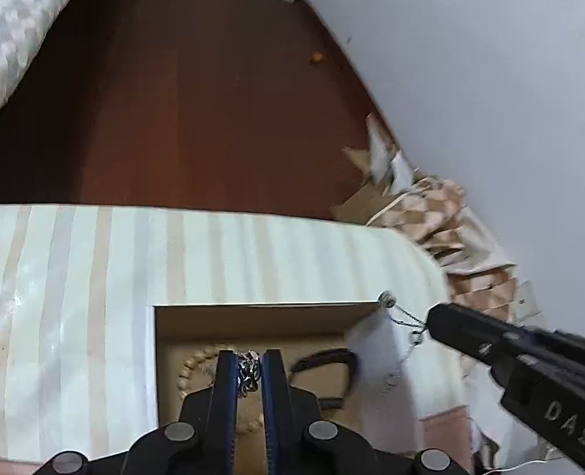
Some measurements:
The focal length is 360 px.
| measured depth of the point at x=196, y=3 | 153.7 centimeters |
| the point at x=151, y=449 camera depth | 5.9 centimeters |
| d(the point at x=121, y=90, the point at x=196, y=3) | 90.8 centimeters |
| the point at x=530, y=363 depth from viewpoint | 9.5 centimeters |
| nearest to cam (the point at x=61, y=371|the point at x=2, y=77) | the point at x=61, y=371 |
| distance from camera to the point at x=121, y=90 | 100.6 centimeters |
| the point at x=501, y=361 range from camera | 10.3 centimeters |
